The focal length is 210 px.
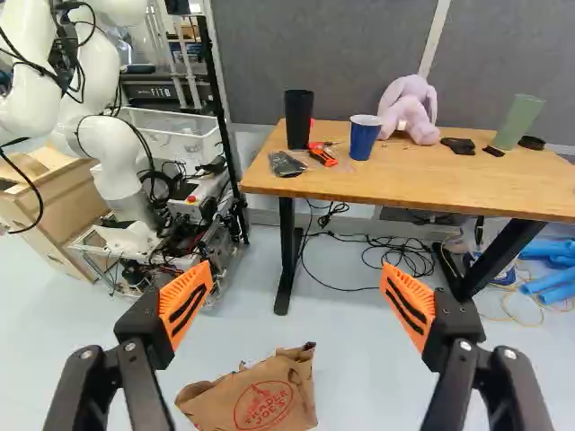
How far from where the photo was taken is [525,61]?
0.760 meters

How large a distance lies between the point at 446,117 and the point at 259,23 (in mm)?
863

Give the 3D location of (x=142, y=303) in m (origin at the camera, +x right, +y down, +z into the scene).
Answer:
(-0.089, 0.046, 0.124)

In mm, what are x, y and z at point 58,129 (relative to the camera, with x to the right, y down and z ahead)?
(-616, -246, 536)

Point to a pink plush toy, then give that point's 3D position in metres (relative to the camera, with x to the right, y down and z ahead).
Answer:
[409, 110], at (0.383, -0.385, 0.722)

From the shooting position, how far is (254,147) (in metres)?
1.135

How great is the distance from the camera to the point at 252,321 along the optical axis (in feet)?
3.105

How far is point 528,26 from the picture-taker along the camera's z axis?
695mm

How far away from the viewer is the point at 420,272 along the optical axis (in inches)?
45.87

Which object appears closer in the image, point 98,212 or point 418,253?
point 98,212

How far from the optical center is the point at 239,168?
1.181 meters

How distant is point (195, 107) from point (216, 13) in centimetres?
236.9

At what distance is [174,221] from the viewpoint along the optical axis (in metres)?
0.823

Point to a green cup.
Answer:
[518, 120]

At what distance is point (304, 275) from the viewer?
1142 millimetres

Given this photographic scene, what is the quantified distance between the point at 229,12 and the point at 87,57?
0.587 meters

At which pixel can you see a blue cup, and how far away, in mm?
[364, 138], 614 mm

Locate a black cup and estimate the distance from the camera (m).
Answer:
(297, 119), 0.677 m

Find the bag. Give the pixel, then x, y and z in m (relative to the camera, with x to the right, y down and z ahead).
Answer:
(264, 395), at (-0.091, 0.493, 0.612)

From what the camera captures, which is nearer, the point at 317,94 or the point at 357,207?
the point at 317,94

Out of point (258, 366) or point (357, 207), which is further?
point (357, 207)

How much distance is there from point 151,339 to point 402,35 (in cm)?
113.6
